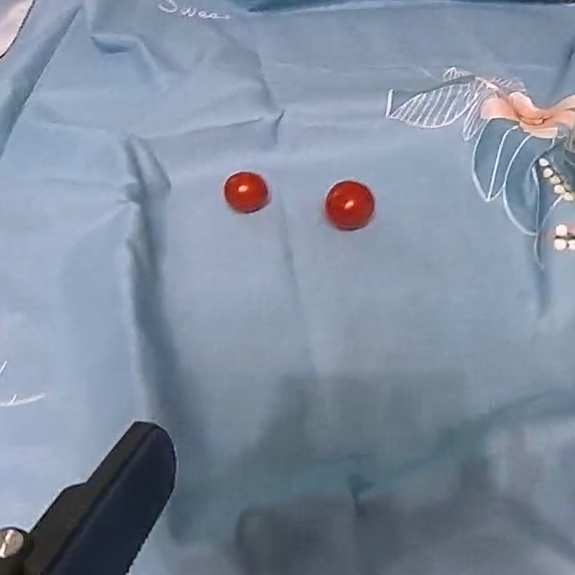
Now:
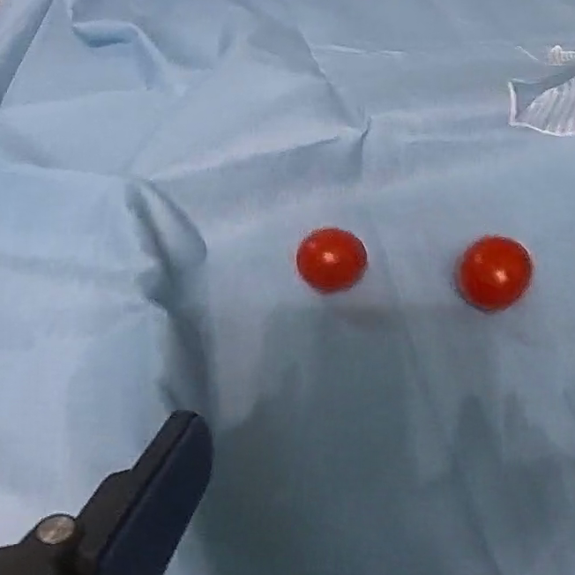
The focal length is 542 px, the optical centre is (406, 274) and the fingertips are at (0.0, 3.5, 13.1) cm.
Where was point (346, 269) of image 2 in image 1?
[253, 197]
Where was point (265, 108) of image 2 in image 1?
[219, 99]
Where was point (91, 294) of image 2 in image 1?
[90, 198]
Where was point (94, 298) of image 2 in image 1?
[93, 200]
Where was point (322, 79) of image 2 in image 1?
[261, 84]
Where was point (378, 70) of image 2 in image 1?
[306, 80]
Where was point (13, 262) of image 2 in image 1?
[39, 181]
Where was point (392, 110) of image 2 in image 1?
[301, 104]
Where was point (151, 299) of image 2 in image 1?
[130, 198]
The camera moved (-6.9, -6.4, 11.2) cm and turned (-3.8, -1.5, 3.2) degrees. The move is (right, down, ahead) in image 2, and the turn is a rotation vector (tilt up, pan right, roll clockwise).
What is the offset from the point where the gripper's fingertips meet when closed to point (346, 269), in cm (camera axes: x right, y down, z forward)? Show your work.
Same point in image 1: (253, 197)
Lens distortion: small
With the camera's turn undone = (253, 197) rotated by (3.8, 1.5, -3.2) degrees = (262, 169)
Parallax in y = 169 - 269 = -100 px
Pixels from centre = 169 - 274 = -105 px
Depth = (focal length × move down - pixels from centre × move ahead) / parallax = (542 × (-6.4) - (-105) × 11.2) / (-100) = (-3468.8 - (-1176)) / (-100) = -2292.8 / (-100) = 22.9 cm
Right of the camera = (x - centre x) × depth / focal length = (346 - 406) × 22.9 / 542 = -2.5 cm
Down from the camera = (y - centre y) × depth / focal length = (269 - 274) × 22.9 / 542 = -0.2 cm
From the fingertips = (right, down, depth) - fingertips = (-2.5, -0.2, 22.9) - (0.0, 3.5, 13.1) = (-2.5, -3.7, 9.8) cm
Between the fingers? no
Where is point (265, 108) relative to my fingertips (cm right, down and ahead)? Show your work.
Same point in image 1: (219, 99)
Lens distortion: too large to triangulate
Estimated depth ≈ 25.8 cm
Right of the camera ≈ -7.1 cm
Down from the camera ≈ -8.4 cm
From the fingertips = (right, down, depth) - fingertips = (-7.1, -8.4, 25.8) - (0.0, 3.5, 13.1) = (-7.1, -11.9, 12.7) cm
Between the fingers? no
